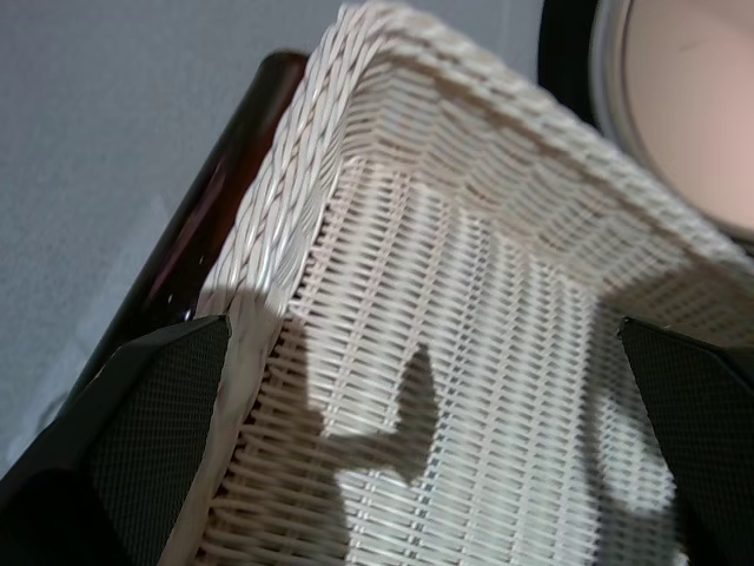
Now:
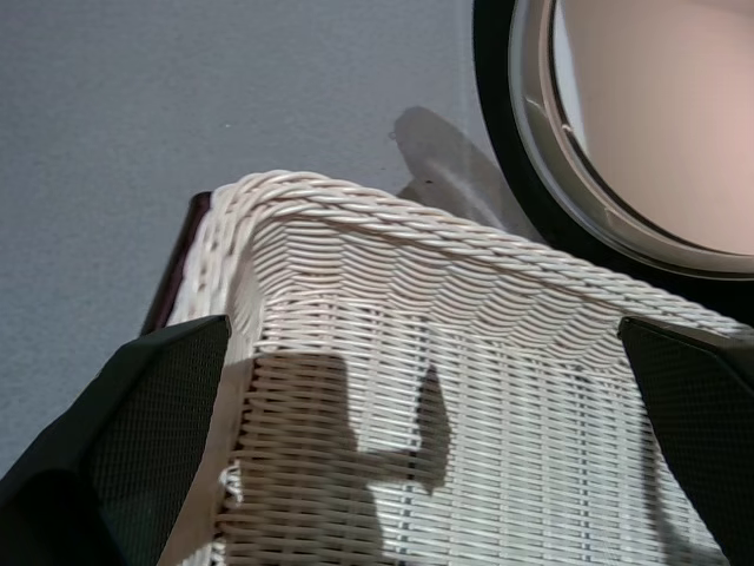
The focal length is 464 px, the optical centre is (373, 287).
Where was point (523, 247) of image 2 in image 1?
[613, 160]
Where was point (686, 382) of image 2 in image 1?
on the gripper
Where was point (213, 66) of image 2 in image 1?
out of view
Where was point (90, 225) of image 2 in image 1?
[94, 115]
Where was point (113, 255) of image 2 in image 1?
[115, 150]
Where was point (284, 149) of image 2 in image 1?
hidden
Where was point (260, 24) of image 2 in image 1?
out of view
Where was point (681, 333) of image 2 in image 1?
on the gripper
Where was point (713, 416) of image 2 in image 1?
on the gripper
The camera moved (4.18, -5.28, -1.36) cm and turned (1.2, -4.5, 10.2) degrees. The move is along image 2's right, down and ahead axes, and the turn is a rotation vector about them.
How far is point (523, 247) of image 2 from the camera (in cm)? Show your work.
Match in image 1: (613, 160)
Lens distortion: small
Corrected for the turn = (613, 160) rotated by (-1.2, 4.5, -10.2) degrees = (632, 120)
Disparity in y = 120 − 247 = -127 px
Pixels from centre = 120 − 287 = -167 px
Depth = (focal length × move down − pixels from centre × move ahead) / disparity = (464 × (-5.28) − (-167) × (-1.36)) / (-127) = (-2449.92 − 227.12) / (-127) = -2677.04 / (-127) = 21.1 cm
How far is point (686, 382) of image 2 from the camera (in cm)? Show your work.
Match in image 1: it moves with the camera, so can't triangulate
Estimated depth ≈ 8.4 cm
